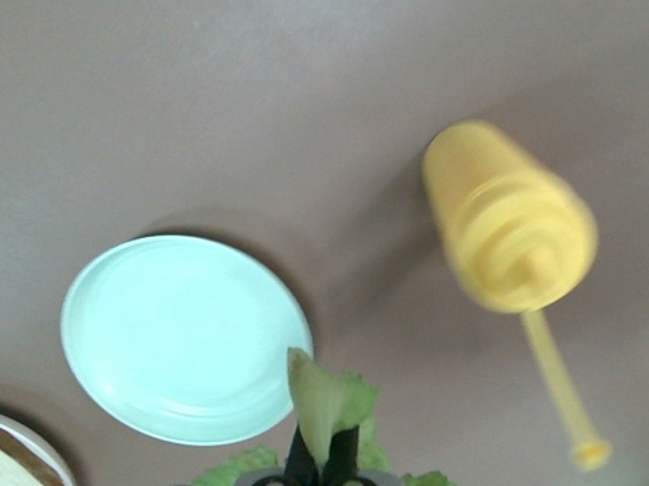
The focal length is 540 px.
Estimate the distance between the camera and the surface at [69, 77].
39 centimetres
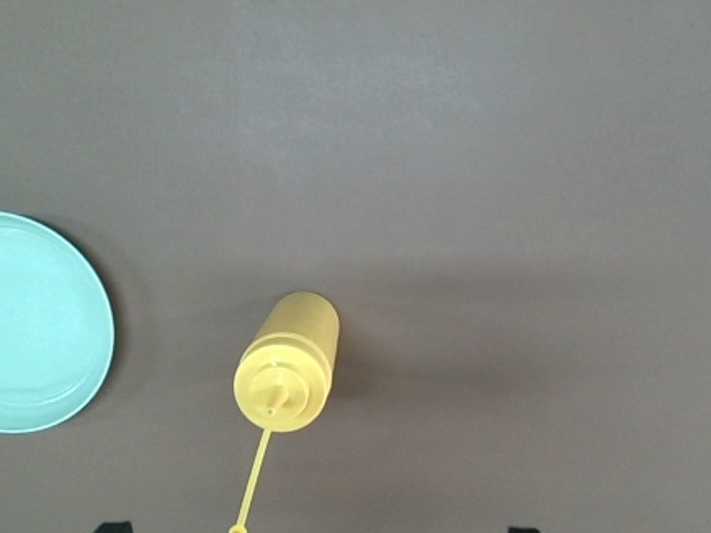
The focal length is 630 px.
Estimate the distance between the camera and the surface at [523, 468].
59 centimetres
